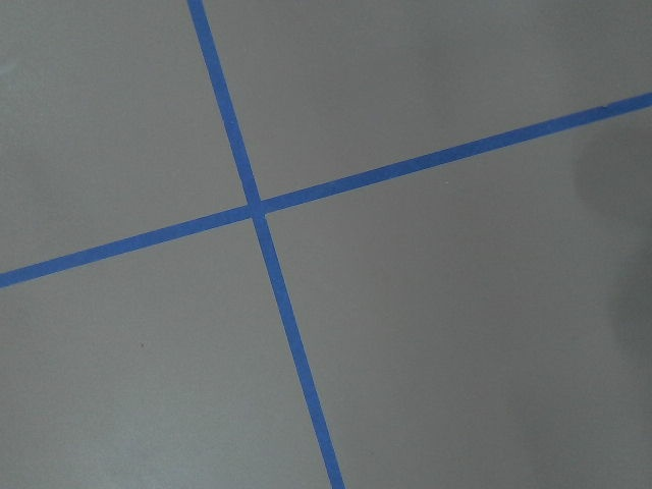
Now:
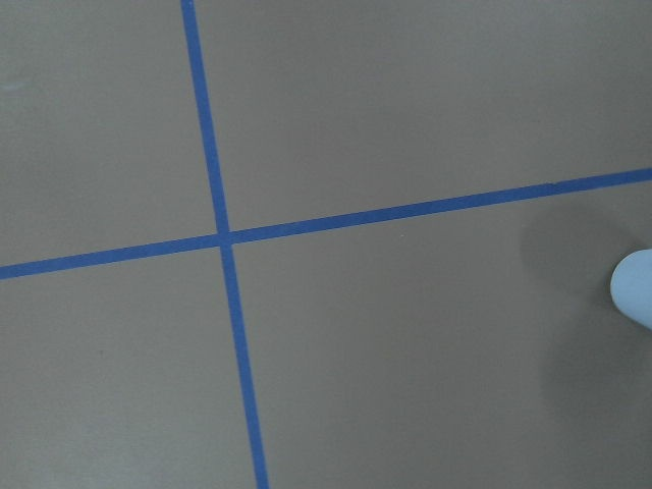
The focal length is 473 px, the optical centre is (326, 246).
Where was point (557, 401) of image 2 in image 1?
[627, 338]
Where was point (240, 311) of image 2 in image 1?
[283, 284]
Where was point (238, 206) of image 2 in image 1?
[267, 172]
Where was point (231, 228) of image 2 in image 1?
[262, 197]
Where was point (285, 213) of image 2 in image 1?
[318, 173]
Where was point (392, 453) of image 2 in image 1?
[459, 412]
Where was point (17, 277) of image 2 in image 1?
[41, 277]
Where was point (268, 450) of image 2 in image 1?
[330, 425]
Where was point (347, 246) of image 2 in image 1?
[389, 200]
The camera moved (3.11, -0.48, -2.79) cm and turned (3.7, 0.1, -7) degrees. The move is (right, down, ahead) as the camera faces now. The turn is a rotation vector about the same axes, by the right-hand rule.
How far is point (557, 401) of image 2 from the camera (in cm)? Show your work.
Match in image 1: (627, 338)
Lens distortion: small
Without the rotation = (627, 338) rotated by (-3.7, -0.1, 7) degrees = (616, 407)
Parallax in x = 616 - 557 = 59 px
Pixels from centre = 616 - 326 = 290 px
Depth = (focal length * move right - pixels from centre * move ahead) / parallax = (473 * 3.11 - 290 * (-2.79)) / 59 = (1471.03 - (-809.1)) / 59 = 2280.13 / 59 = 38.6 cm
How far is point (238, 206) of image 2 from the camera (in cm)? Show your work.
Match in image 1: (267, 172)
Lens distortion: small
Without the rotation = (267, 172) rotated by (-3.7, -0.1, 7) degrees = (274, 196)
Parallax in x = 274 - 238 = 36 px
Pixels from centre = 274 - 326 = -52 px
Depth = (focal length * move right - pixels from centre * move ahead) / parallax = (473 * 3.11 - (-52) * (-2.79)) / 36 = (1471.03 - 145.08) / 36 = 1325.95 / 36 = 36.8 cm
